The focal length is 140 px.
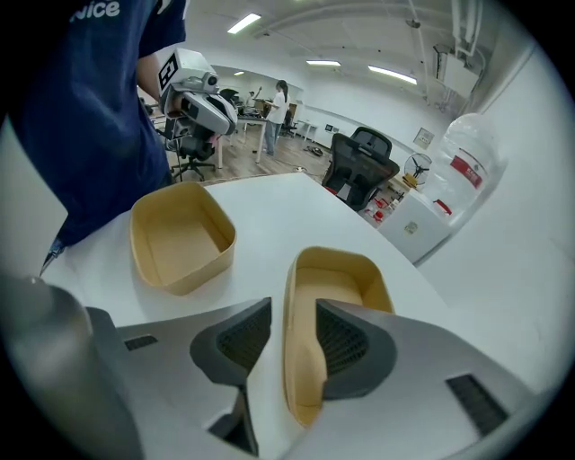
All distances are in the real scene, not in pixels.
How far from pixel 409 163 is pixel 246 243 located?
15.698ft

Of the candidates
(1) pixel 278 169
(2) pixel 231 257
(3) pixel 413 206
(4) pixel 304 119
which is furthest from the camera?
(4) pixel 304 119

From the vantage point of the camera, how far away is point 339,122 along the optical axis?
396.5 cm

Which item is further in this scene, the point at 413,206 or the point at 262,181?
the point at 413,206

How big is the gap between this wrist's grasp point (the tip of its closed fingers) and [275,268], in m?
0.079

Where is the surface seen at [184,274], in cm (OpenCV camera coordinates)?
(-12.8, 5.1, 13.8)

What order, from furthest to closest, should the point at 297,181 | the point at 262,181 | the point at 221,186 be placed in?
the point at 297,181 → the point at 262,181 → the point at 221,186

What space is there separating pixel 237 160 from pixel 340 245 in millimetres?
2586

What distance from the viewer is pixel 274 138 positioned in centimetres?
256.1

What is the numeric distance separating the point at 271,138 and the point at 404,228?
291.2cm

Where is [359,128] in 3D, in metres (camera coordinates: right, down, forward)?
(0.516, -0.759, 0.788)

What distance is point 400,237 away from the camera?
24.22 inches

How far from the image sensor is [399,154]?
3.169m

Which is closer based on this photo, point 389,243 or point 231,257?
point 231,257

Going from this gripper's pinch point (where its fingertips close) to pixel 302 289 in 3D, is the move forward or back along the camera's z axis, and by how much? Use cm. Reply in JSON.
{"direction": "forward", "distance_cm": 4.3}

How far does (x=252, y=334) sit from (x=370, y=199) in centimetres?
148.3

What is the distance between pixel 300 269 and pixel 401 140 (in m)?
5.272

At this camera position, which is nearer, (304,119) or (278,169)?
(278,169)

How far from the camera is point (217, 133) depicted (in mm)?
162

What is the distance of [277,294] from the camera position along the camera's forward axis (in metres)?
0.161

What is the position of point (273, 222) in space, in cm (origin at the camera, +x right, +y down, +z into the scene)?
(-2.9, -1.8, 24.5)

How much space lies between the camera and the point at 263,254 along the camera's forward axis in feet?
0.636

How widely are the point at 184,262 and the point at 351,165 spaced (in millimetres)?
1194

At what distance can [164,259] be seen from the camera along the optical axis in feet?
0.460

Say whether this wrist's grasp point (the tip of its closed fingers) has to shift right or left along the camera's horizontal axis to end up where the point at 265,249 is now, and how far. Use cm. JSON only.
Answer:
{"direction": "left", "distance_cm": 2.9}

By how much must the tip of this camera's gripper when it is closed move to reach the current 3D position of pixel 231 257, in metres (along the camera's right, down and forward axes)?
(-0.062, -0.023, 0.047)

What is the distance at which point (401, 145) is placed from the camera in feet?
9.931
